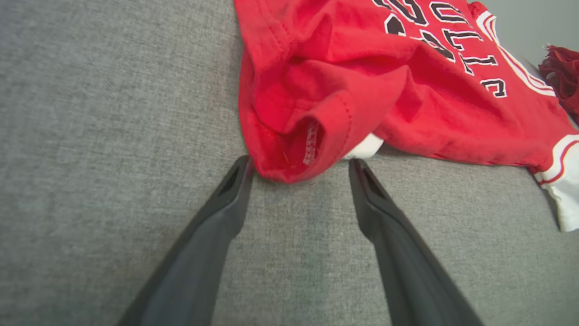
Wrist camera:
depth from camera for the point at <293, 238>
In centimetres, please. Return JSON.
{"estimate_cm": 10.1}
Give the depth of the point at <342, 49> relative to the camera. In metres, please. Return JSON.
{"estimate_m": 0.128}
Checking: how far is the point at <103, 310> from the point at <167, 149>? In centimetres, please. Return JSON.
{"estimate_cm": 5.4}
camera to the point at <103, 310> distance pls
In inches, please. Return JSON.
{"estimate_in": 2.8}
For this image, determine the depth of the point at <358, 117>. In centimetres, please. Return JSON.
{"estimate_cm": 8.4}
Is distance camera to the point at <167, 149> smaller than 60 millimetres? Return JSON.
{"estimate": false}
